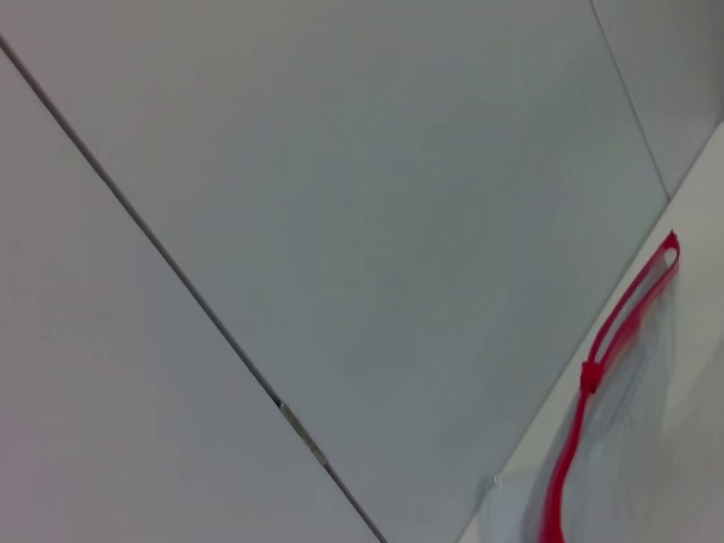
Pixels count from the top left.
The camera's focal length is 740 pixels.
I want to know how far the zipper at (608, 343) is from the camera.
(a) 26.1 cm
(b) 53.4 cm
(b) 53.4 cm
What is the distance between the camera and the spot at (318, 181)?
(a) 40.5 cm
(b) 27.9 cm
(a) 40.5 cm
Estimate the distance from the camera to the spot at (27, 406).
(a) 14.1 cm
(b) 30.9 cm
(b) 30.9 cm
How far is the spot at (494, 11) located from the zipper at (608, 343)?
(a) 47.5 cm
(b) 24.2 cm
(b) 24.2 cm
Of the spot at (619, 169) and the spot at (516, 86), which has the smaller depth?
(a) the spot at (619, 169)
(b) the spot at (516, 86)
(b) the spot at (516, 86)
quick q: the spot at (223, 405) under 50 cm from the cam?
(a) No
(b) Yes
(b) Yes
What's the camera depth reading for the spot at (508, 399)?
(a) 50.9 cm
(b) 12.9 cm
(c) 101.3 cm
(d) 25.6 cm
(a) 50.9 cm
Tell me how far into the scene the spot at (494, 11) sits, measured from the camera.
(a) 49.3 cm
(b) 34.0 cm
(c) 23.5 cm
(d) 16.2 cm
(a) 49.3 cm
